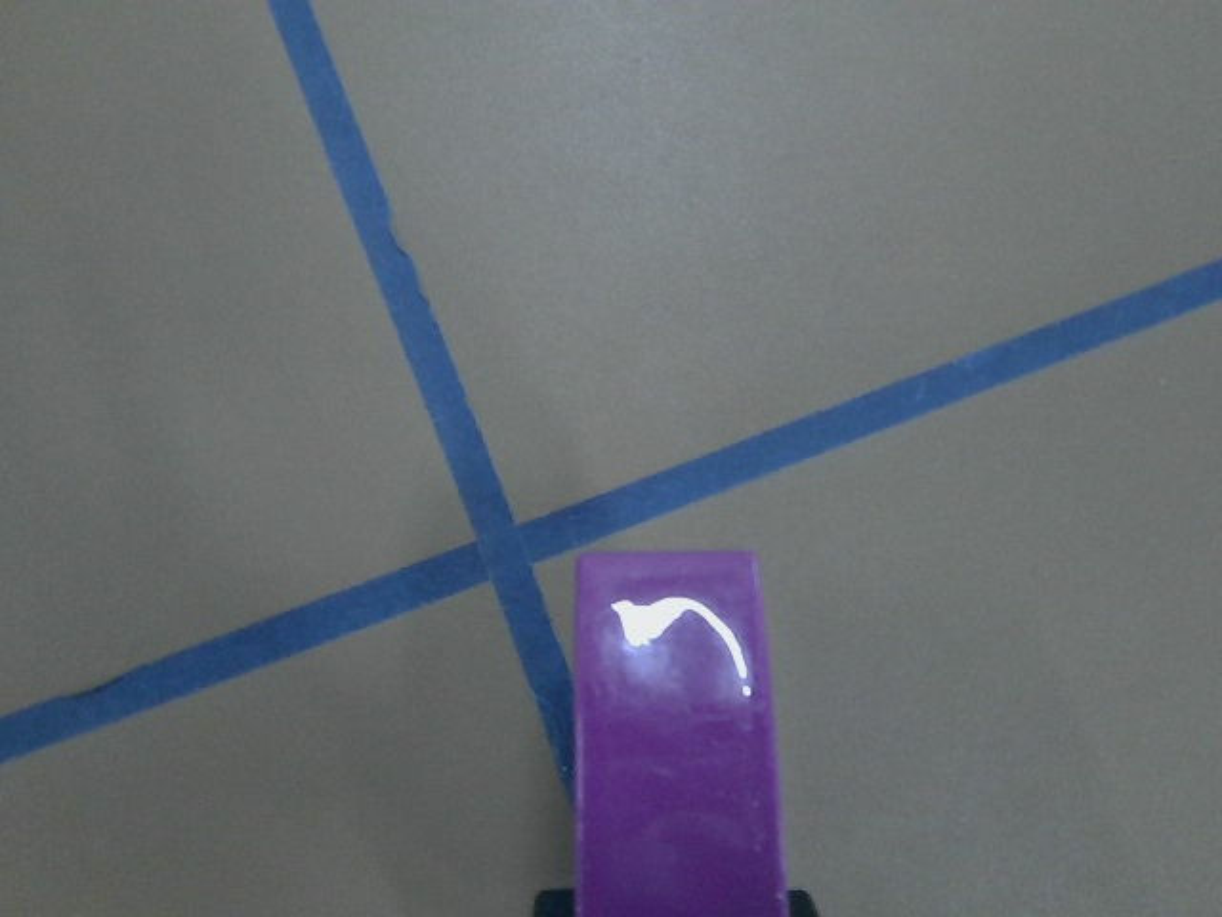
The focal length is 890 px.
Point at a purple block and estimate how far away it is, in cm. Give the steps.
Location: (676, 734)
Edge pixels: (577, 734), (774, 734)
Span in the image = 774 - 577 = 197 px
Actual span ≈ 3.2 cm
Distance = focal length · actual span / span in the image = 890 · 3.2 / 197 = 14.5 cm
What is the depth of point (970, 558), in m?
0.215
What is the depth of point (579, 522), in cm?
21.1
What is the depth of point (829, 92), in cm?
23.3
